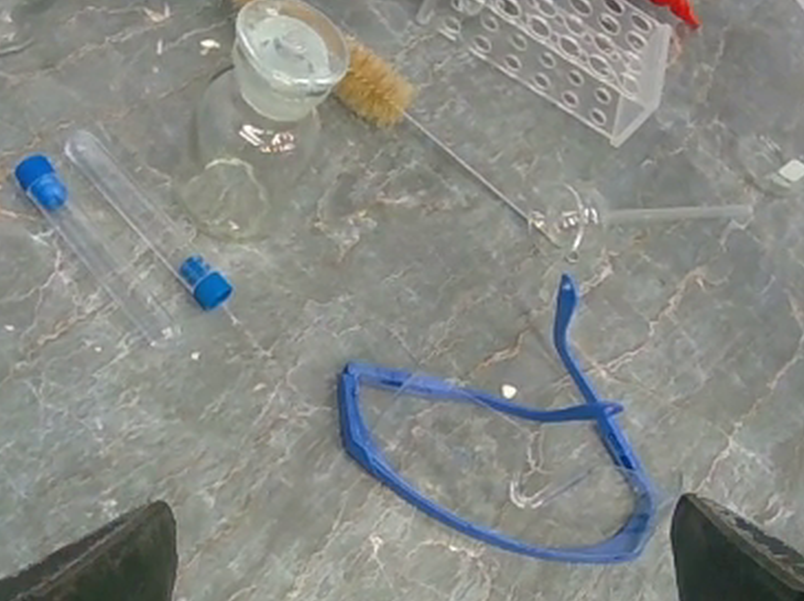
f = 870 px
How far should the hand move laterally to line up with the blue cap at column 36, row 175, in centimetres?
14.1 to the left
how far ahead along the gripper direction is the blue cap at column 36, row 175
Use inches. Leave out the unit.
7.2
